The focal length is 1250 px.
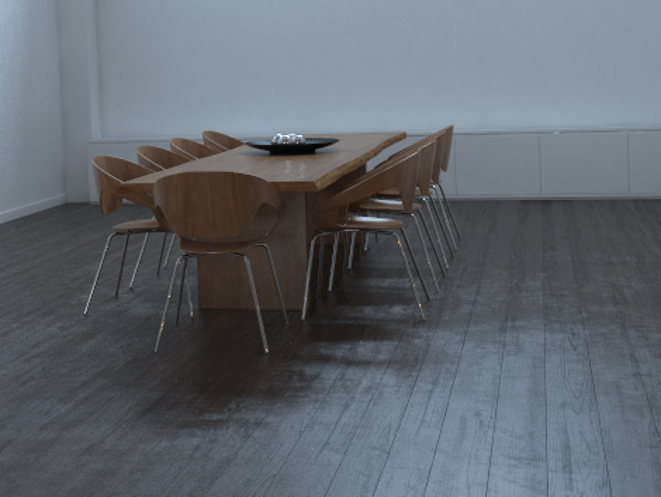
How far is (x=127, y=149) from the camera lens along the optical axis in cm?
1191

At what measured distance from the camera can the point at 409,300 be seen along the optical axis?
6856 mm

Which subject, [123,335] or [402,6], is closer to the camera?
[123,335]

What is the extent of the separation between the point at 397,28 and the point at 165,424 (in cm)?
780

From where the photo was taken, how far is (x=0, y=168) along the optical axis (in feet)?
35.1

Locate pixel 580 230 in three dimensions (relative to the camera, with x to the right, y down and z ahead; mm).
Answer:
(1811, -142, 9412)

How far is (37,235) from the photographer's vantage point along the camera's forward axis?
9826 millimetres

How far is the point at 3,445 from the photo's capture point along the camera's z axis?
4340 mm

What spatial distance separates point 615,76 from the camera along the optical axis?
11.6 metres

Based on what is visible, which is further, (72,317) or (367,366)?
(72,317)

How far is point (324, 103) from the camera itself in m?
12.0

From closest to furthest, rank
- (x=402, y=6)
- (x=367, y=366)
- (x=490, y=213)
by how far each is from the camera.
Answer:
1. (x=367, y=366)
2. (x=490, y=213)
3. (x=402, y=6)

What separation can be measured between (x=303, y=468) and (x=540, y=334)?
2195 millimetres

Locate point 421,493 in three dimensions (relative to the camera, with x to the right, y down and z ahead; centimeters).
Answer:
(27, 73, 385)

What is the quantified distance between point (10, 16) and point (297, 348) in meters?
6.31

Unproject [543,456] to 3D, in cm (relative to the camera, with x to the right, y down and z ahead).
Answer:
(68, 67, 419)

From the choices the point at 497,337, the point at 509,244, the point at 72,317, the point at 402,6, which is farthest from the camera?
the point at 402,6

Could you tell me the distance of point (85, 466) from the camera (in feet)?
13.5

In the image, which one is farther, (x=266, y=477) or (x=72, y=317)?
(x=72, y=317)

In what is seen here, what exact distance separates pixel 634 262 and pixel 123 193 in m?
3.47

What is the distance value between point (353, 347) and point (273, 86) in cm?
663

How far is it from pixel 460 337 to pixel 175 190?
1.50m

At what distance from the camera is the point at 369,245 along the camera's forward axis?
350 inches
